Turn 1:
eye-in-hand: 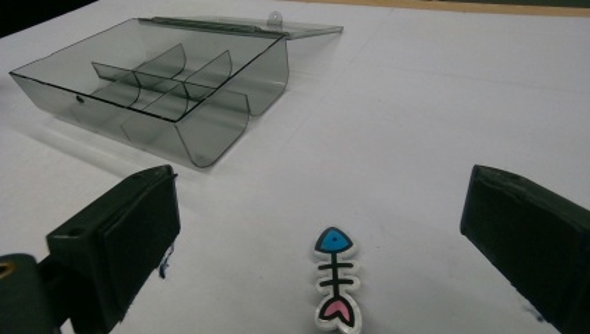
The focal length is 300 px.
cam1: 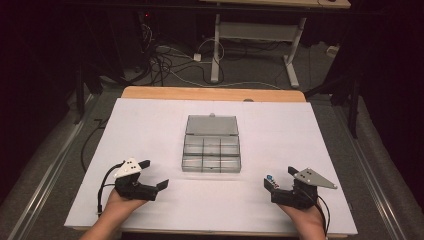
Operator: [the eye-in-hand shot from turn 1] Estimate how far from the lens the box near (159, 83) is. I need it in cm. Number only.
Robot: 24.8
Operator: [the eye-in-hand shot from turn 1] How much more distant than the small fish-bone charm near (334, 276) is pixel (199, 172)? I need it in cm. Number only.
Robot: 6.7
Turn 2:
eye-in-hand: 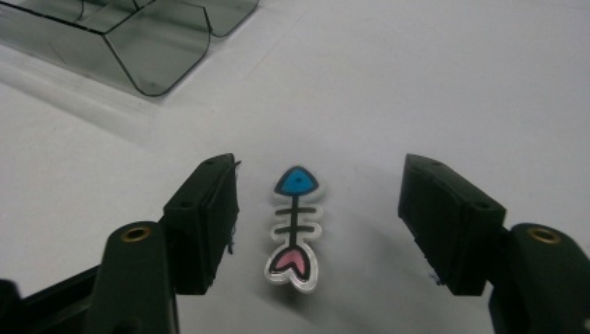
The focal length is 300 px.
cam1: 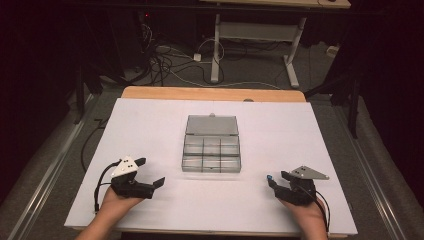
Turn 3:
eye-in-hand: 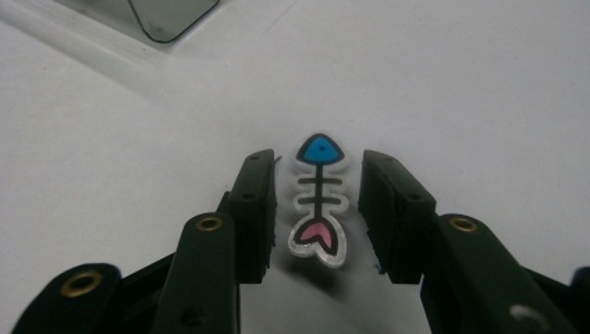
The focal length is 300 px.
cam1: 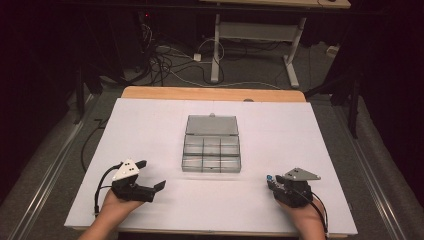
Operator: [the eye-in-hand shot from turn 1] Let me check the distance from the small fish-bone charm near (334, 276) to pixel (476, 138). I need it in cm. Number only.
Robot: 13.6
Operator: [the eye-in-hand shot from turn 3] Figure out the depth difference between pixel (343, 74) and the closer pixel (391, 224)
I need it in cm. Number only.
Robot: 6.8
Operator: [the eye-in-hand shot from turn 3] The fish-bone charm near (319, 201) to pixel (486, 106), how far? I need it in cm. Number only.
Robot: 9.2
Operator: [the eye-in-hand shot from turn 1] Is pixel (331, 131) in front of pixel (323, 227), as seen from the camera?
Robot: no
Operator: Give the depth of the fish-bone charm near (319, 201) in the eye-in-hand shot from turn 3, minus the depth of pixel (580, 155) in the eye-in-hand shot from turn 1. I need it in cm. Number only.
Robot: -7.5
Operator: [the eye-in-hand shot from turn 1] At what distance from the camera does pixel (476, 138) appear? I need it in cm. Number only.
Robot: 19.4
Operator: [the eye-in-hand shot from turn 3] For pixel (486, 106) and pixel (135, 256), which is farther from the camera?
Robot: pixel (486, 106)
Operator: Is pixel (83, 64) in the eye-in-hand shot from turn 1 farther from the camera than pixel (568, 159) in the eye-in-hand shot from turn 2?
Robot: yes
